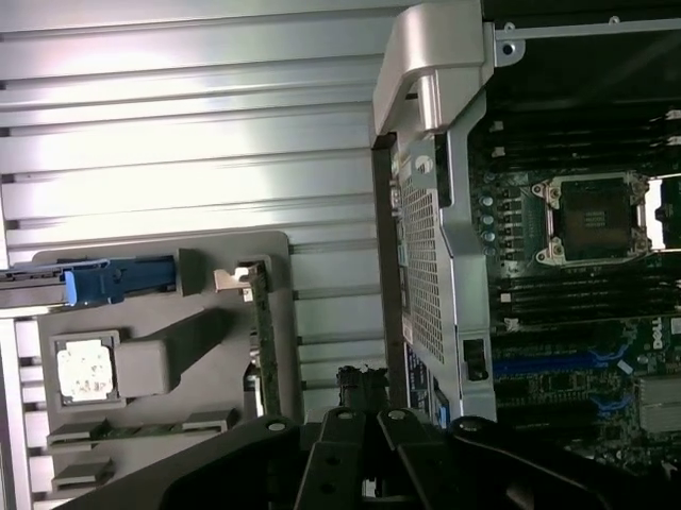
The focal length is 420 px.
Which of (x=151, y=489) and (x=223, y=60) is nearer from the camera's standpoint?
(x=151, y=489)

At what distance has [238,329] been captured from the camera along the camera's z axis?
35.9cm

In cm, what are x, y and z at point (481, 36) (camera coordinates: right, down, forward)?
(6.6, -10.4, 19.2)

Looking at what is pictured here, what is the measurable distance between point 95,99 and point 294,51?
176mm

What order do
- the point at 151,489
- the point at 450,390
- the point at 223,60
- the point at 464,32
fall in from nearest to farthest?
the point at 151,489 → the point at 464,32 → the point at 450,390 → the point at 223,60

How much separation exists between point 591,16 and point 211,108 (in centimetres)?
28.0

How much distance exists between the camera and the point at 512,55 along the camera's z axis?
0.196 meters

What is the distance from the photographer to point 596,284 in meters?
0.345

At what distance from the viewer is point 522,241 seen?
34.3 centimetres

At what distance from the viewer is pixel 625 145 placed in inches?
13.47

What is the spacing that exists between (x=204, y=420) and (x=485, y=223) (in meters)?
0.280

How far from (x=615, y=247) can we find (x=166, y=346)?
0.349 metres

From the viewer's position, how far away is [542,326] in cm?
34.4

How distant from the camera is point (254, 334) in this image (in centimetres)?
28.8

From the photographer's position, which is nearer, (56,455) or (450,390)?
(450,390)

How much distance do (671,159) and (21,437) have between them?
60.6cm

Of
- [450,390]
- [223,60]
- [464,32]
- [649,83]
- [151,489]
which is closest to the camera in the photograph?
[151,489]

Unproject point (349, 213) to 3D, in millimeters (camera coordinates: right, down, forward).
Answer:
(9, -41, 360)

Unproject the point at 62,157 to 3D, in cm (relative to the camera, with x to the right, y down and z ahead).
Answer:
(-23.9, -8.9, 35.8)

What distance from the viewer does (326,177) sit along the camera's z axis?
35.9cm

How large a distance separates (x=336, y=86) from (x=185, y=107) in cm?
13.0

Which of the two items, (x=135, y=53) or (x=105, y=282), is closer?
(x=105, y=282)

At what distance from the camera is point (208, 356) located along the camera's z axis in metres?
0.358
